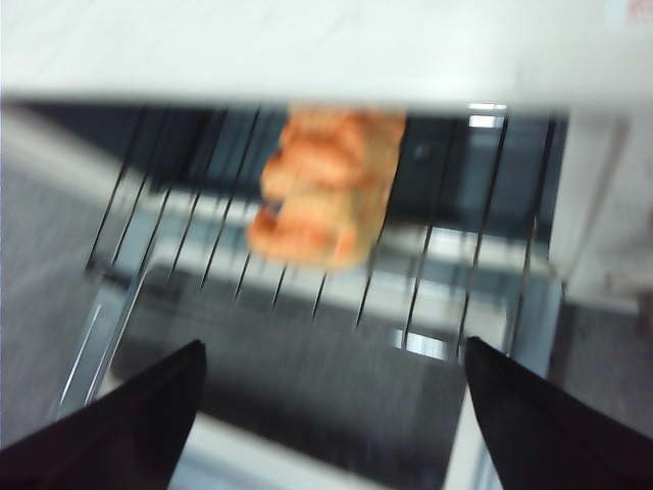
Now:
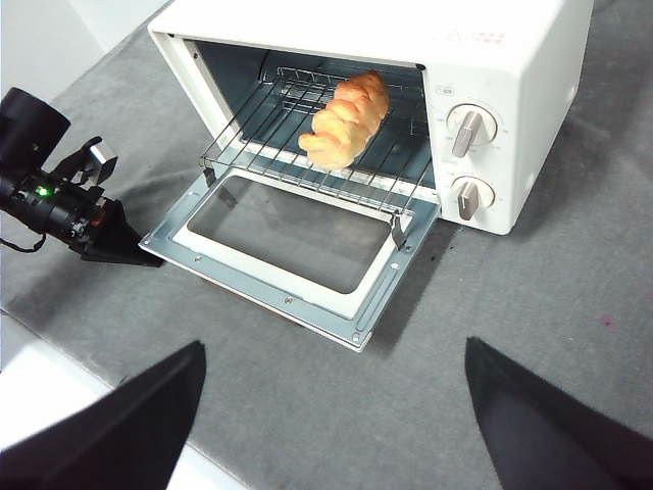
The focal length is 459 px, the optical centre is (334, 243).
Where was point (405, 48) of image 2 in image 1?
[528, 46]
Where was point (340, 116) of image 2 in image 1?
[319, 177]
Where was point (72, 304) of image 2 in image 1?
out of view
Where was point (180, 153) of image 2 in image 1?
[75, 215]
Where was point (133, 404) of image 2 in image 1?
on the gripper
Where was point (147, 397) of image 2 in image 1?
on the gripper
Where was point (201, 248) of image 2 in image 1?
hidden
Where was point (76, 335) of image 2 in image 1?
out of view
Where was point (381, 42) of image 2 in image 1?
[416, 33]
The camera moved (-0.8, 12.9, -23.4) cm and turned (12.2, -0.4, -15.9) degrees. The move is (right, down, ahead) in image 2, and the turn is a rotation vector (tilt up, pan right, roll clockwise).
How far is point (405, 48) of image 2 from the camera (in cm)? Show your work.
In image 1: (528, 46)
Lens distortion: small
Without the rotation = (528, 46) rotated by (-12.2, 0.4, 15.9) degrees = (553, 208)
Shift in y = 208 - 48 = 160 px
Pixels from centre = 208 - 243 = -35 px
Depth = (focal length · move down - pixels from centre · move ahead) / shift = (459 · 12.9 - (-35) · (-23.4)) / 160 = (5921.1 - 819) / 160 = 5102.1 / 160 = 31.9 cm
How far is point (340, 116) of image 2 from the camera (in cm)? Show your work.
In image 1: (319, 177)
Lens distortion: small
Without the rotation = (319, 177) rotated by (-12.2, 0.4, 15.9) degrees = (327, 273)
Shift in y = 273 - 116 = 157 px
Pixels from centre = 273 - 243 = 30 px
Depth = (focal length · move down - pixels from centre · move ahead) / shift = (459 · 12.9 - 30 · (-23.4)) / 157 = (5921.1 - (-702)) / 157 = 6623.1 / 157 = 42.2 cm
